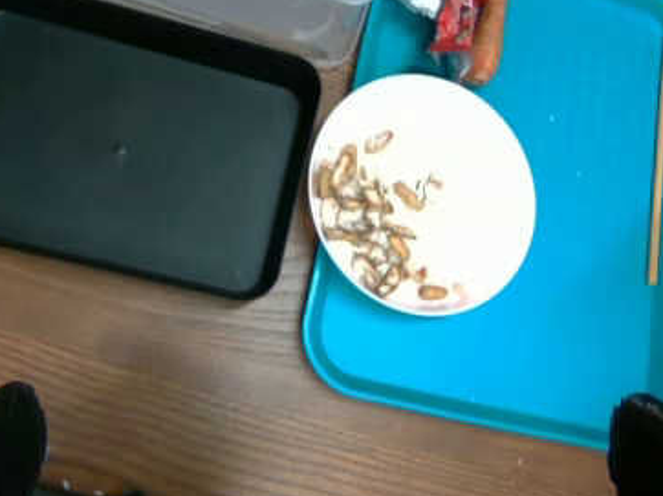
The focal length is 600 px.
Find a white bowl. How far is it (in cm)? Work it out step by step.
Location: (456, 143)
Edge pixels: (423, 75), (423, 315)
Size in the image = 315 - 75 = 240 px
Actual size ≈ 18.5 cm
Depth = focal length · actual size / size in the image = 600 · 18.5 / 240 = 46.2 cm
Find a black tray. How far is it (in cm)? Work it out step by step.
Location: (97, 132)
Edge pixels: (64, 256), (122, 10)
Size in the image = √((122 - 64)² + (256 - 10)²) = 253 px
Actual size ≈ 18.8 cm
Depth = focal length · actual size / size in the image = 600 · 18.8 / 253 = 44.6 cm
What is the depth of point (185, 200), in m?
0.443
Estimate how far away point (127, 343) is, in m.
0.414
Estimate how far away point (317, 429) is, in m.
0.426
